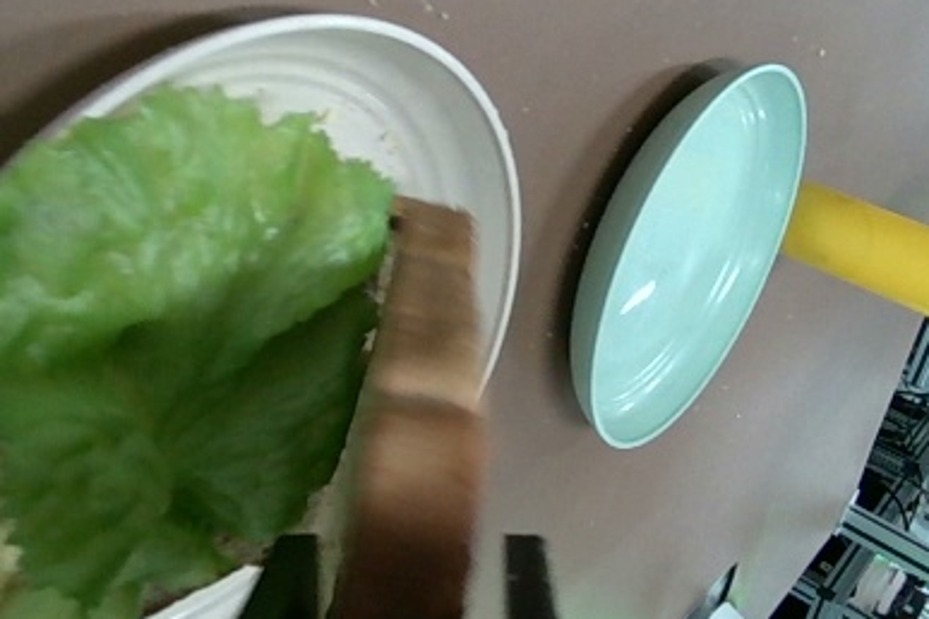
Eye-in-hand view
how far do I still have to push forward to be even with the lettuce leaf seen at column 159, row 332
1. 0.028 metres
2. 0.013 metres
1. 0.028 metres
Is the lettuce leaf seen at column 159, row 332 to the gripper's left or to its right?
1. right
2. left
2. left
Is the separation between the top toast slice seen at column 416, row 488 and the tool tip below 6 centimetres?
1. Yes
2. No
1. Yes
